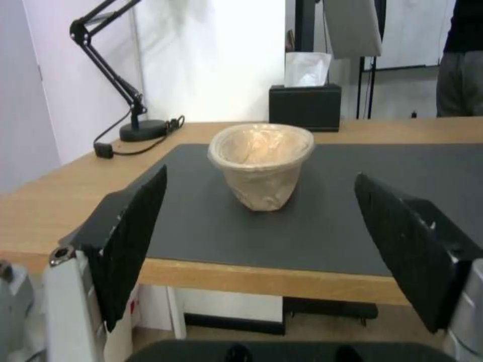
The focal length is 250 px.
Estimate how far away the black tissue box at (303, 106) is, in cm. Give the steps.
Physical size ≈ 19.4 cm
Edges: (269, 106), (340, 108)
Apparent size = √((340 − 269)² + (108 − 106)²) = 71 px
Depth = focal length × physical size ÷ apparent size = 250 × 19.4 ÷ 71 = 68.3 cm
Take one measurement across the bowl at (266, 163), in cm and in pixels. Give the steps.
Physical size ≈ 13.2 cm
Edges: (213, 138), (297, 178)
Apparent size = √((297 − 213)² + (178 − 138)²) = 93 px
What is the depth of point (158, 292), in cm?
115.9
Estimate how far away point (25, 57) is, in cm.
87.7
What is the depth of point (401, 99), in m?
2.703
